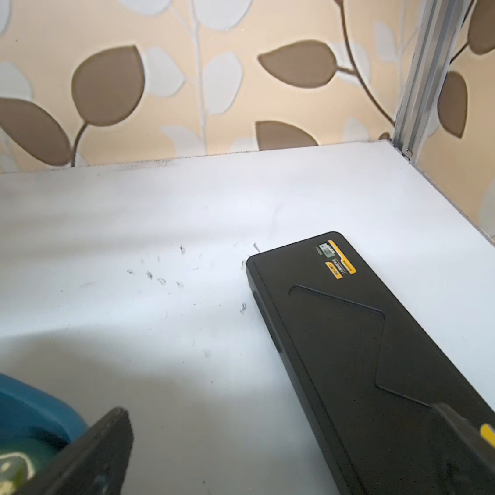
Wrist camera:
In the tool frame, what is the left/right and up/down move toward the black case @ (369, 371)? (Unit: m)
Right: 0.058 m; down: 0.049 m
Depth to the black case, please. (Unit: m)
About 0.179 m
